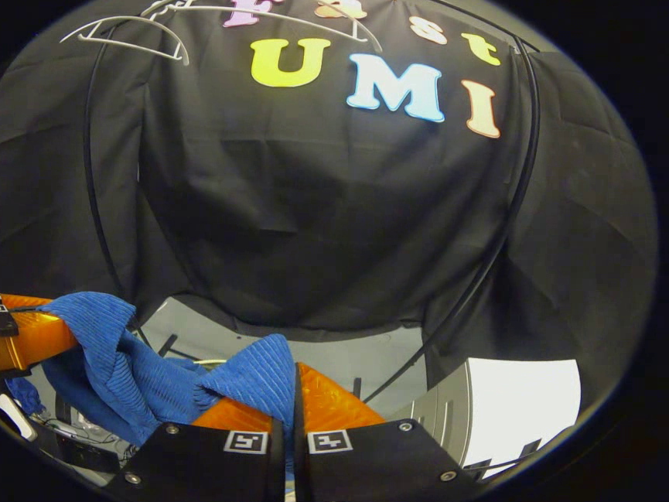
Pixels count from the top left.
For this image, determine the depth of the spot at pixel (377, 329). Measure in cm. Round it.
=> 119 cm
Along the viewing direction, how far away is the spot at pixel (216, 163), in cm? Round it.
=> 75 cm
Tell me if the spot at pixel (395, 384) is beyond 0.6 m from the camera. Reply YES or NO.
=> YES
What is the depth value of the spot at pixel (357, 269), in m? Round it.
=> 0.95 m
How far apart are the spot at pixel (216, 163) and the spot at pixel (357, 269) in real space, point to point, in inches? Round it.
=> 27 in
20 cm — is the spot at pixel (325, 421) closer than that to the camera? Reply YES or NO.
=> YES
